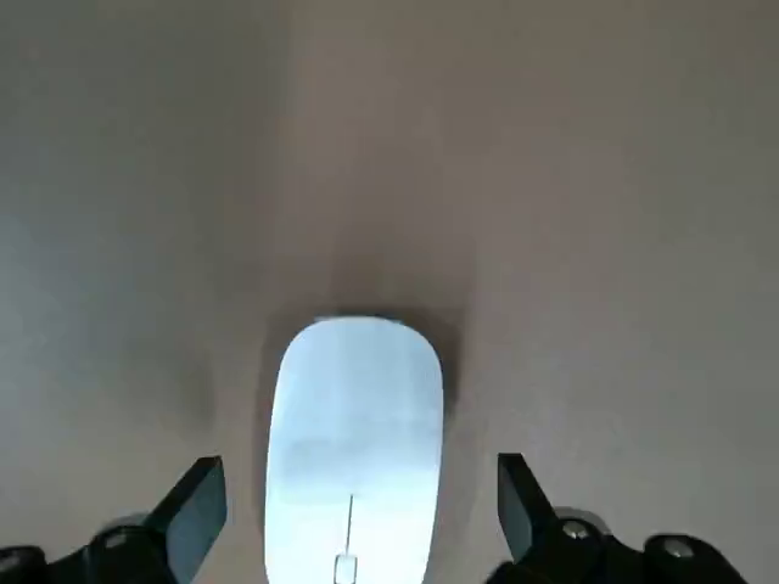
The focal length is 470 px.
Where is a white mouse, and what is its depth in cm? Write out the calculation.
Position in the image: (353, 475)
Opposite edges: (269, 448), (441, 455)
Apparent size = √((441 − 269)² + (455 − 448)²) = 172 px
Actual size ≈ 5.8 cm
Distance = focal length × actual size / apparent size = 470 × 5.8 / 172 = 15.8 cm
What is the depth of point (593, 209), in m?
0.17
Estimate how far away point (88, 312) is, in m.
0.16
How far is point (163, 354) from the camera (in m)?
0.17
